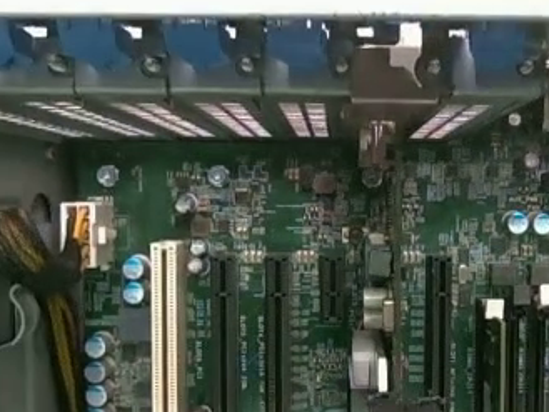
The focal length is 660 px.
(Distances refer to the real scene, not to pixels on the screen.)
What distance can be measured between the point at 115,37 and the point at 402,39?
60 mm

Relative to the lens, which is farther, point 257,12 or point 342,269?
point 342,269

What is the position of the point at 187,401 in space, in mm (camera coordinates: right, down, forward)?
(-32, 74, 254)

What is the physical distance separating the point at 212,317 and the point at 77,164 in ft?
0.26

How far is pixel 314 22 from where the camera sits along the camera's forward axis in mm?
131

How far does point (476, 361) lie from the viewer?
0.806 ft

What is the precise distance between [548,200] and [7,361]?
0.20 m

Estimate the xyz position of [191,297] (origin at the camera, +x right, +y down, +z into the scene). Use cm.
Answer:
(-3.1, 3.5, 25.6)

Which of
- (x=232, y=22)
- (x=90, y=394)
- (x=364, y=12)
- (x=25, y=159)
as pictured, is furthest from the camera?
(x=90, y=394)

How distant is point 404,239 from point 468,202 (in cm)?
2.9

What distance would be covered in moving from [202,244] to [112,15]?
0.483 feet

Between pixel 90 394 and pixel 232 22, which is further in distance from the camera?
pixel 90 394

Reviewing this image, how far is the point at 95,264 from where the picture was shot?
0.24 metres

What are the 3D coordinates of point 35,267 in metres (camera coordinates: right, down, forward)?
(-0.067, 0.018, 0.196)

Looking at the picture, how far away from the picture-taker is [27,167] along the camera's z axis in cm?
23.6

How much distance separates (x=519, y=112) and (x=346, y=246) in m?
0.08

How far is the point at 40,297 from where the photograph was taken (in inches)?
9.36

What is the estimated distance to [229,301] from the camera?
0.833 feet

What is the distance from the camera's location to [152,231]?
25.9cm

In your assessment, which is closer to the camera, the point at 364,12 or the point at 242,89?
the point at 364,12

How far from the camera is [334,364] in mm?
252

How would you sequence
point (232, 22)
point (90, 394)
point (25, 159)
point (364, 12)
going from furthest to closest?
point (90, 394) → point (25, 159) → point (232, 22) → point (364, 12)

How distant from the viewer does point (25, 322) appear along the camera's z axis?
0.22m
